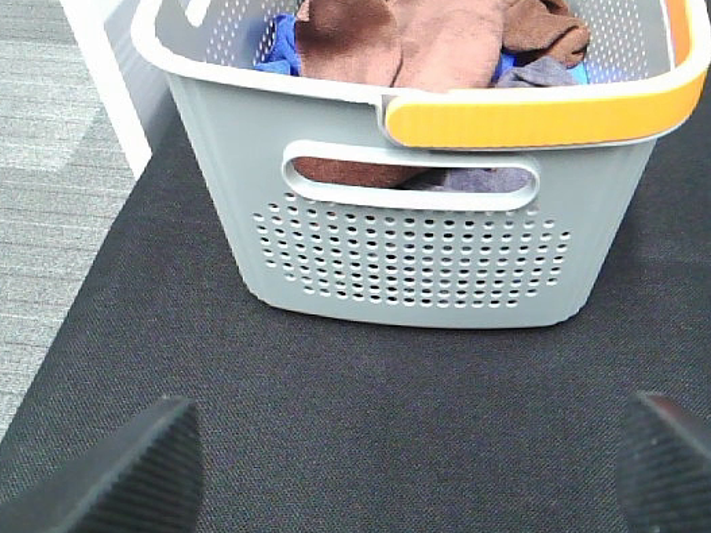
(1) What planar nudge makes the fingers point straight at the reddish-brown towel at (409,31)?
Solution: Approximately 0.006 m to the right and 0.061 m up.
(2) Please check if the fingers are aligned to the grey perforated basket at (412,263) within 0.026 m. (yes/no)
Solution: no
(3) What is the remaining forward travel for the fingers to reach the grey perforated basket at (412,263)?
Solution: 0.245 m or so.
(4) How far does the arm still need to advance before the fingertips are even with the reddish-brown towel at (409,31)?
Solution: Approx. 0.425 m.
